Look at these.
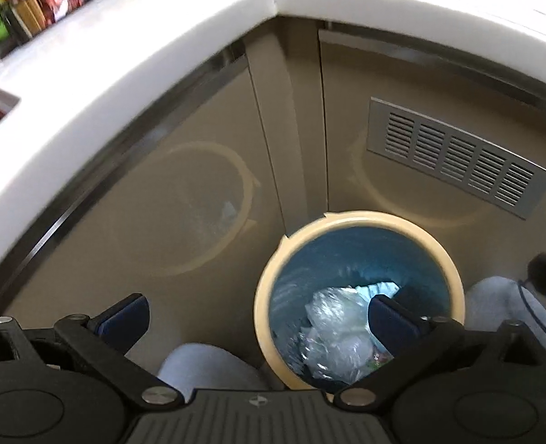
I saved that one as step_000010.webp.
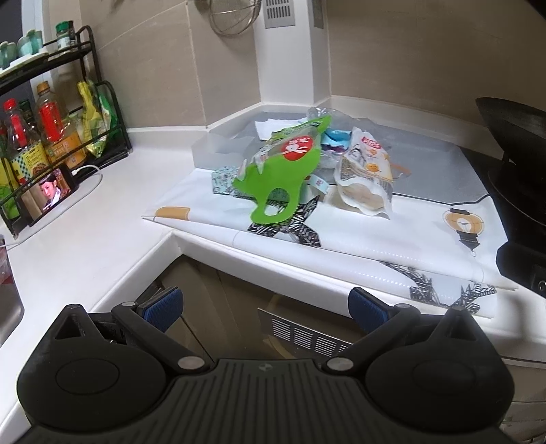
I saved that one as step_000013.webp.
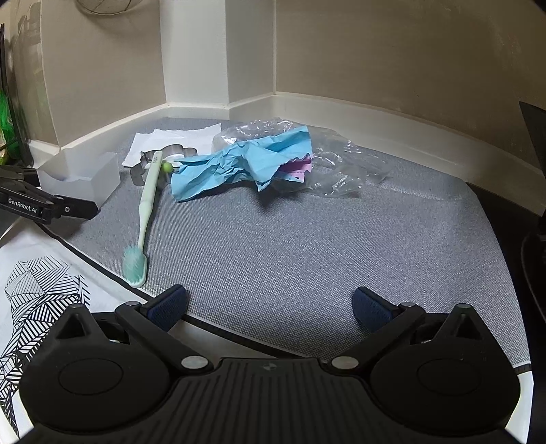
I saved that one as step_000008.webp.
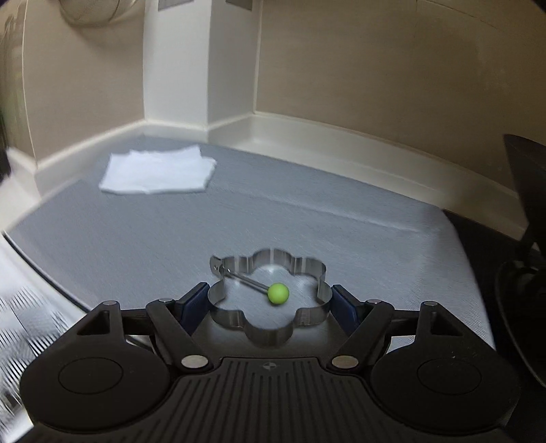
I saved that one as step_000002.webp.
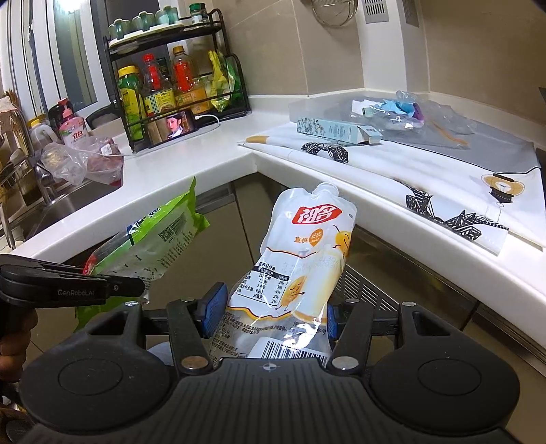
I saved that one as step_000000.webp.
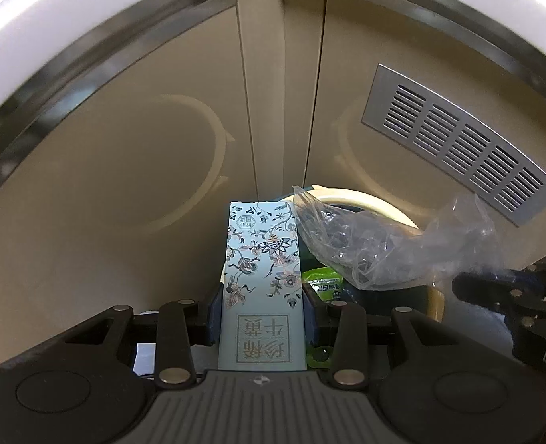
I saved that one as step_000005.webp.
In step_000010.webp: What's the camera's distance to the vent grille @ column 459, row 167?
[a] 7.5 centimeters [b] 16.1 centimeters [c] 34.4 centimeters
c
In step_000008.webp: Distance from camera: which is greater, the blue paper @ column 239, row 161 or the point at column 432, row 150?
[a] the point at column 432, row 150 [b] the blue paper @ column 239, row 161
a
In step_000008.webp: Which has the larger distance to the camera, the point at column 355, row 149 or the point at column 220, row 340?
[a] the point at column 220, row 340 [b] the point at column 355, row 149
b
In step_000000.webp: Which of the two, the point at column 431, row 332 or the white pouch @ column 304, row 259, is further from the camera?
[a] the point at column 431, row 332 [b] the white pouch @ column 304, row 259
b
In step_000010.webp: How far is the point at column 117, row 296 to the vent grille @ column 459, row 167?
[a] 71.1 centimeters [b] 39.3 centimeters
b
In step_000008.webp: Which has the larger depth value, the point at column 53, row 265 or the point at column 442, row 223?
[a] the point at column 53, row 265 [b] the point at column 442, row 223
b
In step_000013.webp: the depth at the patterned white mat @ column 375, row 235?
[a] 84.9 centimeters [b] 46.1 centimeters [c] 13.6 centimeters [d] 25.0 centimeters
d
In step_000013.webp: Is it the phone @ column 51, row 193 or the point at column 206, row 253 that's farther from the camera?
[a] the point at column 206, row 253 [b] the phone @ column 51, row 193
b
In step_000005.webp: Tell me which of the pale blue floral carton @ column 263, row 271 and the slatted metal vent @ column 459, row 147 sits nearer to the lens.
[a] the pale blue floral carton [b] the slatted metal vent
a
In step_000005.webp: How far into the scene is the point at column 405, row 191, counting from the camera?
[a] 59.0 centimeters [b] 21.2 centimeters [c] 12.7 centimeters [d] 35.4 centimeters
d
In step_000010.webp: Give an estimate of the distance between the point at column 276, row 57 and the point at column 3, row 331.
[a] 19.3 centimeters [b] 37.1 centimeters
b
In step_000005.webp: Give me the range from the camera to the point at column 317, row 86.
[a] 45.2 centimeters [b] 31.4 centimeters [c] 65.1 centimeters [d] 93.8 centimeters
b
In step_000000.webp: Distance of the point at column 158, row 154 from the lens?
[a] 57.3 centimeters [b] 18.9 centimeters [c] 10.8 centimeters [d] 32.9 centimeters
a
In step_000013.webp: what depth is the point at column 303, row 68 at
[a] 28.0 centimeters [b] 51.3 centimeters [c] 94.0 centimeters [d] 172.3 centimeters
b
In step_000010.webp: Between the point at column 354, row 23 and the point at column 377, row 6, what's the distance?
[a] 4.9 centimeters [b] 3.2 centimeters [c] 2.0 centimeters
b
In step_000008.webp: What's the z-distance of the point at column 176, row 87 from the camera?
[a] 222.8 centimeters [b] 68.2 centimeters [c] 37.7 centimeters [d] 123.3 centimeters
c
